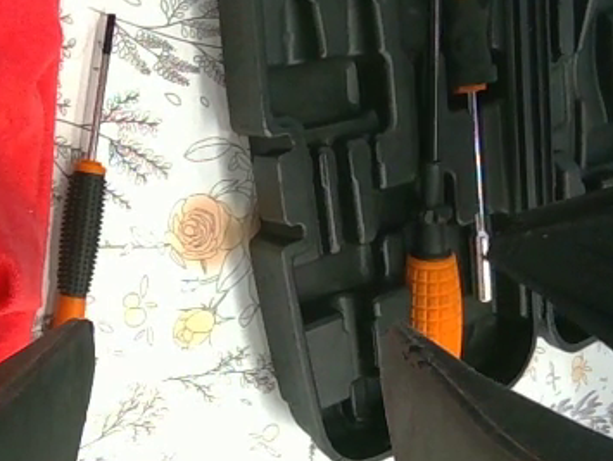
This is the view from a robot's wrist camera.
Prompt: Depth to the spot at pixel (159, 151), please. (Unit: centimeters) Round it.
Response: 25 cm

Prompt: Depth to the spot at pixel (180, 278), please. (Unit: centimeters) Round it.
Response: 26 cm

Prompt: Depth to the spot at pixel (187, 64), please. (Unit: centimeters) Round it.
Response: 25 cm

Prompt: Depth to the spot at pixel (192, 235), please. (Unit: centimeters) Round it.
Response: 26 cm

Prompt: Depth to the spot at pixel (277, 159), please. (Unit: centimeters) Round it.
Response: 23 cm

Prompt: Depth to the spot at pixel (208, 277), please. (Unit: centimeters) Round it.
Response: 26 cm

